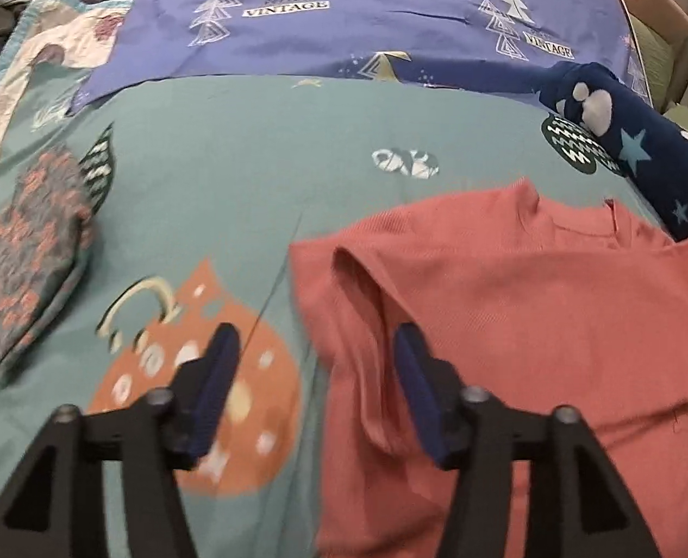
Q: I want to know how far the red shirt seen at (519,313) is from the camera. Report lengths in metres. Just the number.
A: 0.159
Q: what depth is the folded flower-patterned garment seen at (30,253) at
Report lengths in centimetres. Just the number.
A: 23.1
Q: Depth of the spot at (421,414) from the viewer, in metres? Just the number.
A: 0.087
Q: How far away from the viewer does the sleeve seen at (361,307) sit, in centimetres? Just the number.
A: 14.3
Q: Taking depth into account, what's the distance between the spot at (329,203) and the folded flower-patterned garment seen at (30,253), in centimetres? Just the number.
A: 31.8
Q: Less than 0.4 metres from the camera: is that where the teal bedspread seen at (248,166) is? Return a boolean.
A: True
